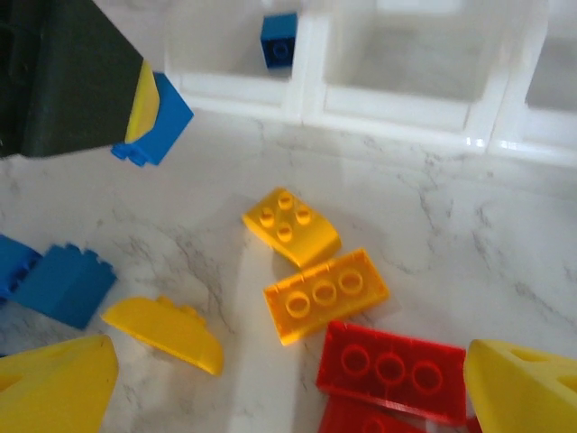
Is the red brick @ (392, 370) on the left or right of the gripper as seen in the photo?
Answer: Right.
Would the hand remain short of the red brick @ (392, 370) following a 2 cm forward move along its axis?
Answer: Yes.
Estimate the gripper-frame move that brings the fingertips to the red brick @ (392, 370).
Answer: 4.7 cm to the right, then 6.0 cm down, then 5.0 cm forward.
